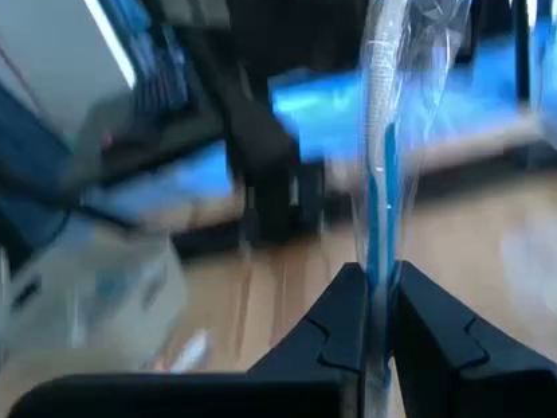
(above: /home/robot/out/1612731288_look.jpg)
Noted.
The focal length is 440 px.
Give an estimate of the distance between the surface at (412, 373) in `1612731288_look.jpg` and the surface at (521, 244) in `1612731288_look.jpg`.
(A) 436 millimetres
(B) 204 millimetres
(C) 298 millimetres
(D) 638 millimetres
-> (A)
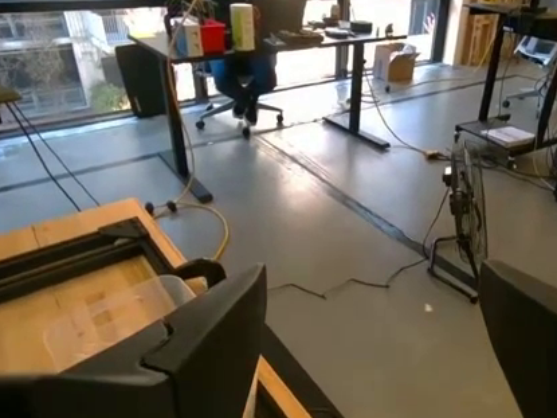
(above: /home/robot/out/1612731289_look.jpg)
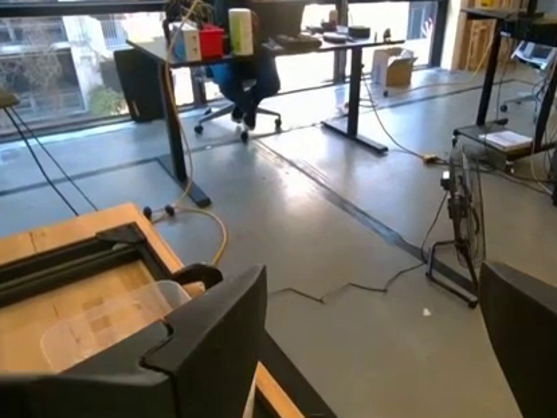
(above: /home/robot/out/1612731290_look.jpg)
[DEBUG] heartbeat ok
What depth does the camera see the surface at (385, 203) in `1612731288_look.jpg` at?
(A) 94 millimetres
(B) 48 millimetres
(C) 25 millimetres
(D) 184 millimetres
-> (A)
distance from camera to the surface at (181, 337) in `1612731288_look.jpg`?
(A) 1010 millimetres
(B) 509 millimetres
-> (B)
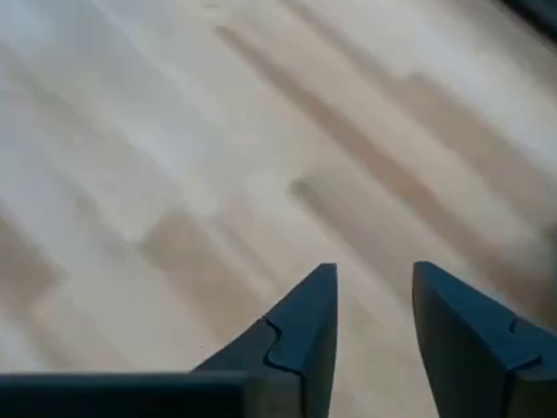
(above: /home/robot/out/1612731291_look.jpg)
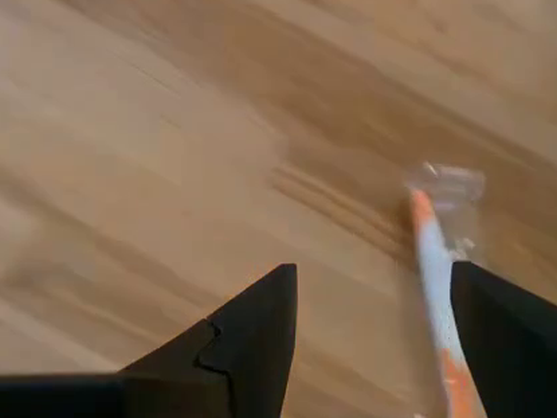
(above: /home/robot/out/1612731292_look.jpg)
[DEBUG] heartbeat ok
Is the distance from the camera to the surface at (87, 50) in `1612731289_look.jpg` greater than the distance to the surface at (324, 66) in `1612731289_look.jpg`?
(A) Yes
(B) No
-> (B)
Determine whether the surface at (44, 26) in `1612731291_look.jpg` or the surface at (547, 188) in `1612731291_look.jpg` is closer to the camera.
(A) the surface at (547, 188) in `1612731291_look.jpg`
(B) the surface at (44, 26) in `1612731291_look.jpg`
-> (A)
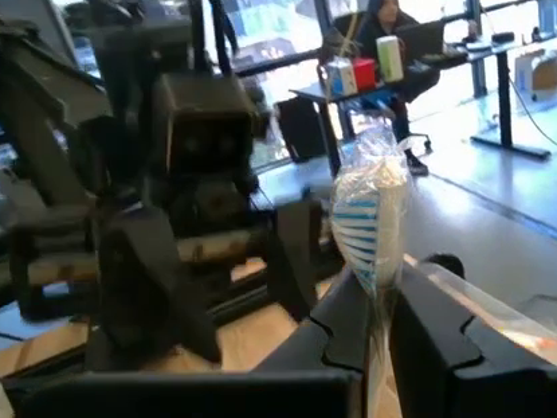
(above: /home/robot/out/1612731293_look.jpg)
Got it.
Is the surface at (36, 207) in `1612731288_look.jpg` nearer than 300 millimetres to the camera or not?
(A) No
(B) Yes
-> (A)
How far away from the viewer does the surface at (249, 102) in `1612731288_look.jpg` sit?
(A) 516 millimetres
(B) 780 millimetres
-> (A)
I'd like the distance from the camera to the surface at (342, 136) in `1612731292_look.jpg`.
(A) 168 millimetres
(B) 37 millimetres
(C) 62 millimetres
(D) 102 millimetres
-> (A)
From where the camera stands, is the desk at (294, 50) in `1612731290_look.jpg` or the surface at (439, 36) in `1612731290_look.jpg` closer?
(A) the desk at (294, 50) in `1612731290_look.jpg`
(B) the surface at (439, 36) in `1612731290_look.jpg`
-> (A)
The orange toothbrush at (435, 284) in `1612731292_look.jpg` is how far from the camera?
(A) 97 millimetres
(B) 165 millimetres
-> (B)
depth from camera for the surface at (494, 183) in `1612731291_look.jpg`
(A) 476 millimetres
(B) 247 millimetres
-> (B)
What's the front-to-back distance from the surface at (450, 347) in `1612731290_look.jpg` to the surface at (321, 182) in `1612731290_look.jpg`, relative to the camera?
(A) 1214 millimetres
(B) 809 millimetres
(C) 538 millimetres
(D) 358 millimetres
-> (A)
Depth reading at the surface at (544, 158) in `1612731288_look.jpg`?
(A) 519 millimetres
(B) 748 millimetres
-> (A)
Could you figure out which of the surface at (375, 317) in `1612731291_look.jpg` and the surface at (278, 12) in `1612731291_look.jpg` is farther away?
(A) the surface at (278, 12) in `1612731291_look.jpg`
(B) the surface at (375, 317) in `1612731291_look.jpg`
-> (A)
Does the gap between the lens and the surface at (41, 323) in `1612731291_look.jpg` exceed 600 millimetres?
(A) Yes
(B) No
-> (B)
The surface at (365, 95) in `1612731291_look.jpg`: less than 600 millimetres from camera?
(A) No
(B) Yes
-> (B)
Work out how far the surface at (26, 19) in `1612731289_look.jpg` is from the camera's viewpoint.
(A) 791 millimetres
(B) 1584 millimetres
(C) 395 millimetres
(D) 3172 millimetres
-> (D)
